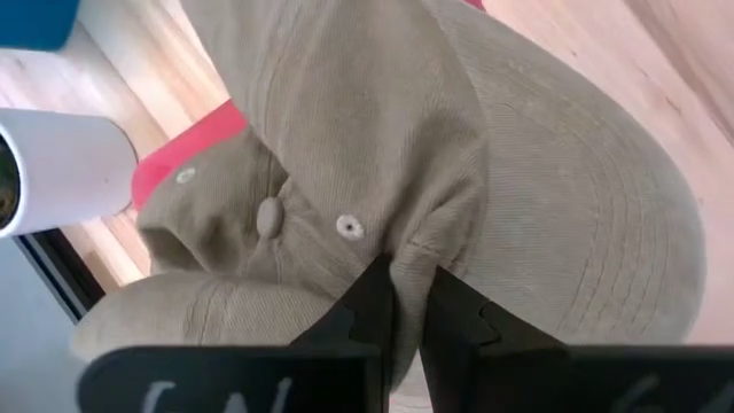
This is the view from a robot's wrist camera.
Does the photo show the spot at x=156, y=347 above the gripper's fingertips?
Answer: No.
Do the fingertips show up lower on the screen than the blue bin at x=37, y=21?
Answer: Yes.
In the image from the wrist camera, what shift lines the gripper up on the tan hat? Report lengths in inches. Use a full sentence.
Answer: Move 0.3 inches to the right and 1.4 inches up to align with the tan hat.
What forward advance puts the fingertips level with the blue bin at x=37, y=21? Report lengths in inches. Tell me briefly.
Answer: Around 6.7 inches forward.
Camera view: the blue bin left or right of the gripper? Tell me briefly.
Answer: Left, no doubt.
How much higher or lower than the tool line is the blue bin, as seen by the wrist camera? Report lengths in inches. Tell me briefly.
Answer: Approximately 3.5 inches up.
